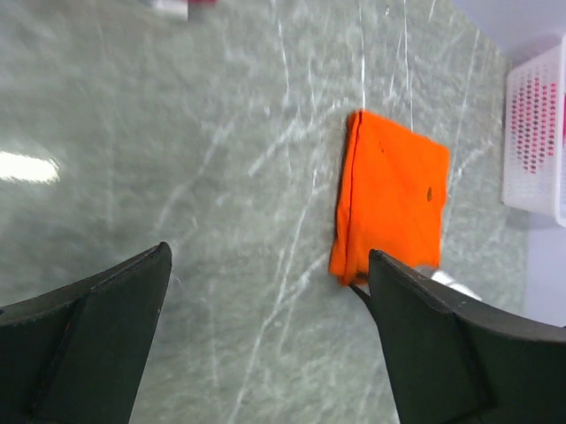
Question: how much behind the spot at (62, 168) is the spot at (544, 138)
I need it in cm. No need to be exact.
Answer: 39

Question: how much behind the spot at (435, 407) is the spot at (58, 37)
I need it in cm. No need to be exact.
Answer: 15

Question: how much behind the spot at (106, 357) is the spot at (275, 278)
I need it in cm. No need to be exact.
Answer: 26

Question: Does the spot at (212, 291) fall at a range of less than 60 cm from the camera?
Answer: Yep

